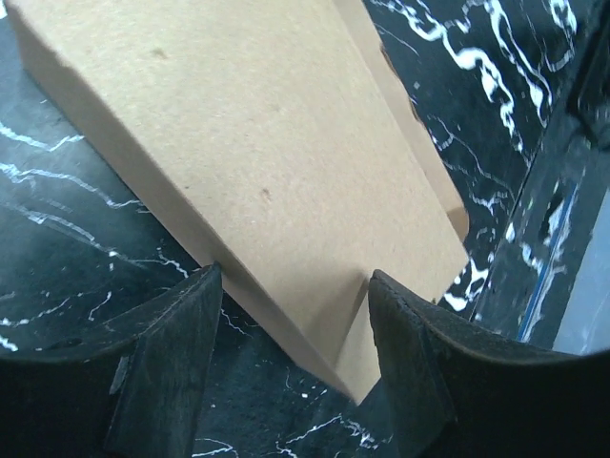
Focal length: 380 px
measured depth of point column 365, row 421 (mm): 233
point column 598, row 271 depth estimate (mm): 374
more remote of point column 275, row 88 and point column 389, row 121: point column 389, row 121
